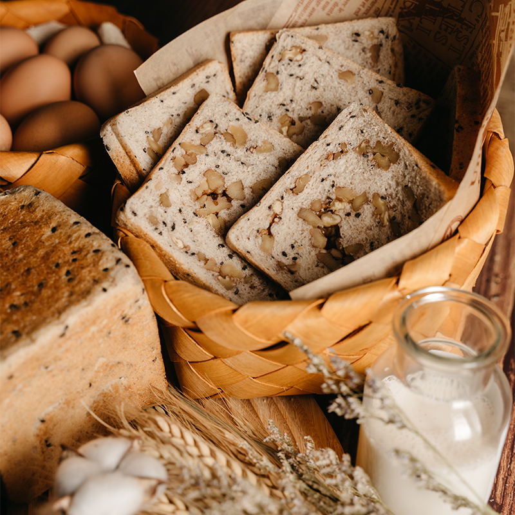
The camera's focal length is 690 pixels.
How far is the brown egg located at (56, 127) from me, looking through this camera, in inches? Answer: 18.6
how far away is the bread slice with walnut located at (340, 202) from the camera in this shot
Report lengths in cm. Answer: 42.1
